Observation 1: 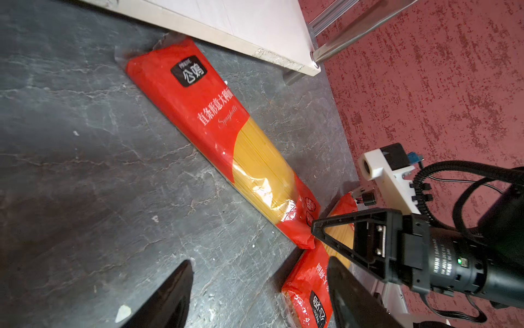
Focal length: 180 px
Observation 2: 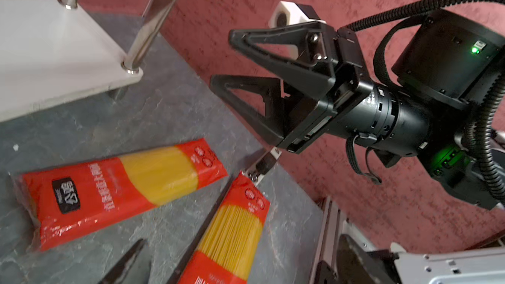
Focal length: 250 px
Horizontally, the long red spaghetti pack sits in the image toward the left.
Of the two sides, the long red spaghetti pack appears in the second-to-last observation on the left.
